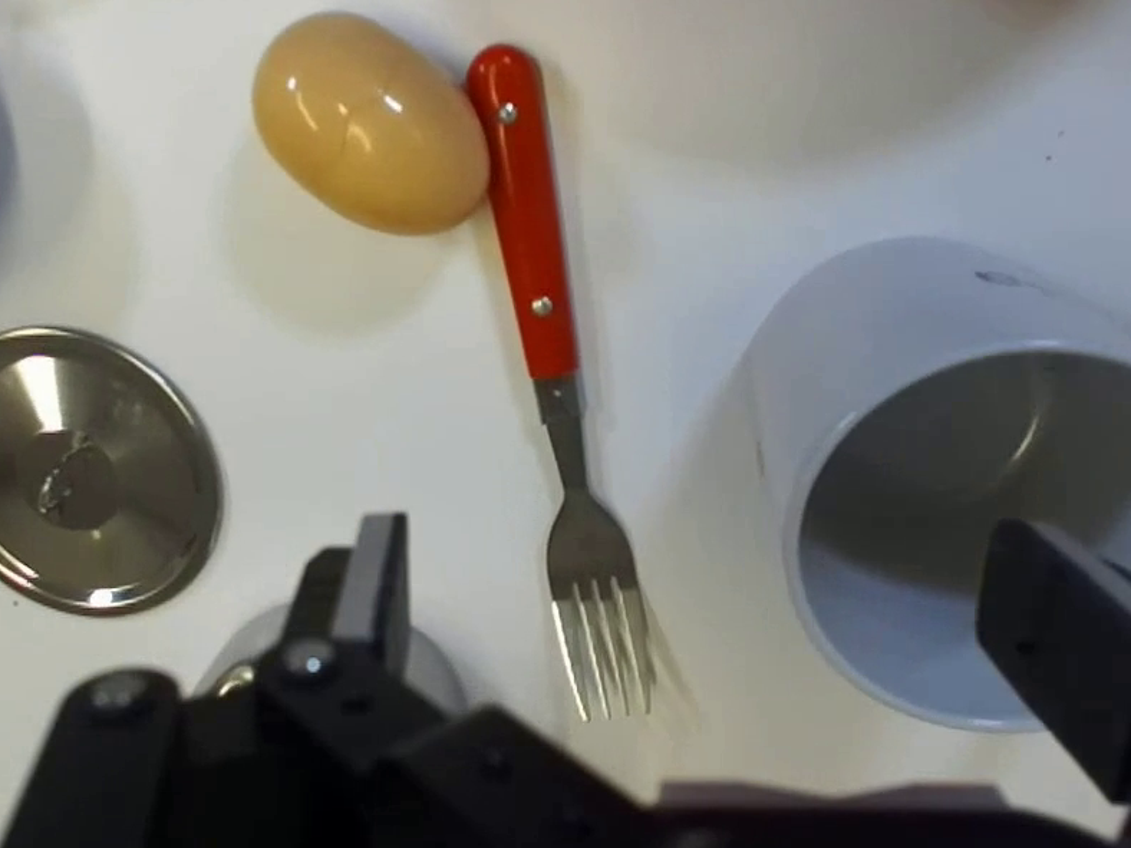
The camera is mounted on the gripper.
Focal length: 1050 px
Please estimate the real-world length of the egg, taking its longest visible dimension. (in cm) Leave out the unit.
6.2

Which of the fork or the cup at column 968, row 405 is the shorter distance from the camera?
cup

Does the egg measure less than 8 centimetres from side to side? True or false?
true

